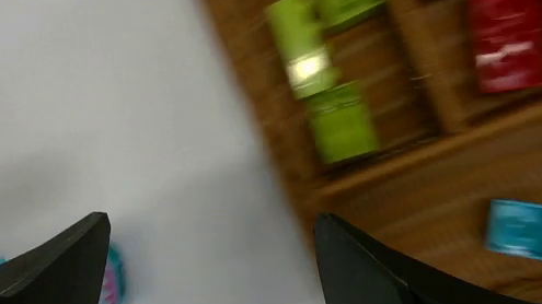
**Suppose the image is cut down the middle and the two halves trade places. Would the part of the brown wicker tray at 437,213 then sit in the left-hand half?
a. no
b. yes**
b. yes

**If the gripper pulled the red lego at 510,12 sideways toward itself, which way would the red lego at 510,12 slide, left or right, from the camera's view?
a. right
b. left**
b. left

